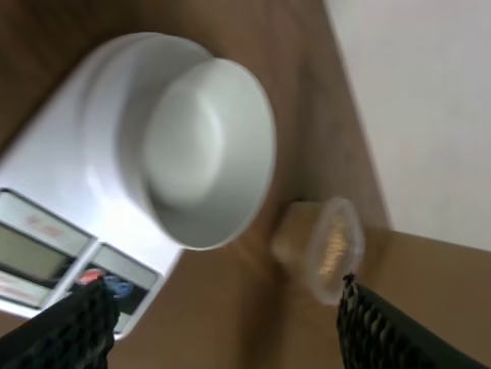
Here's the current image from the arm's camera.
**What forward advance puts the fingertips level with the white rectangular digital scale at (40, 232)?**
94 millimetres

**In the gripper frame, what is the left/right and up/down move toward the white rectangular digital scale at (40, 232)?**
113 millimetres left, 40 millimetres down

